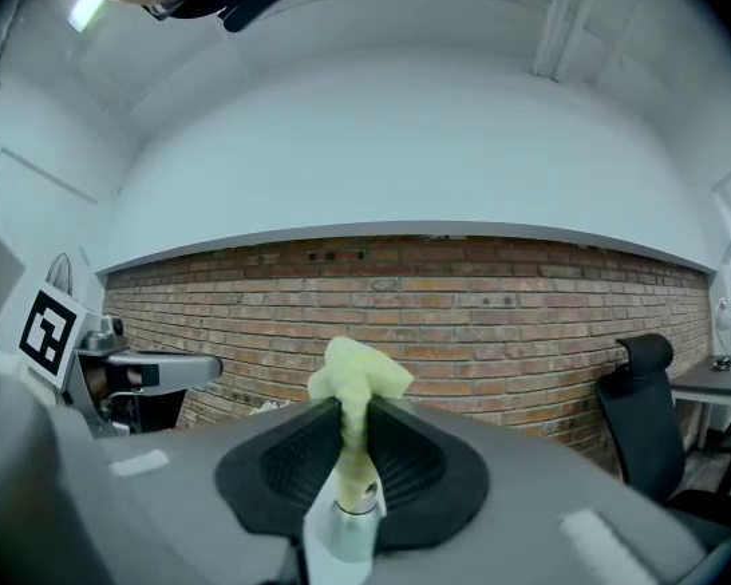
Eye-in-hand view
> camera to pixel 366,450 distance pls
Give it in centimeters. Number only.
10.1
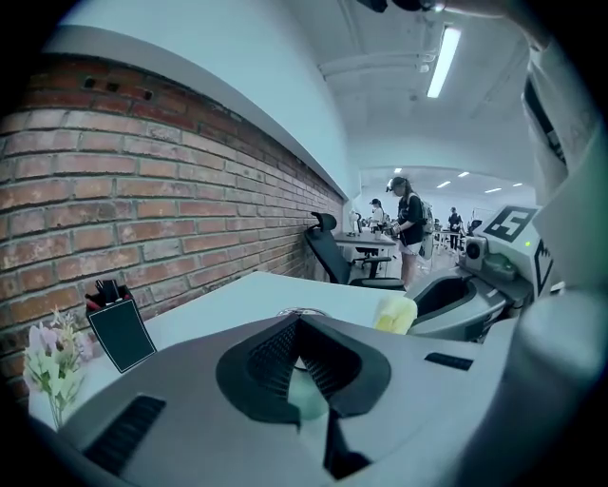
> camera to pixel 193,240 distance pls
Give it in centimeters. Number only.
40.9
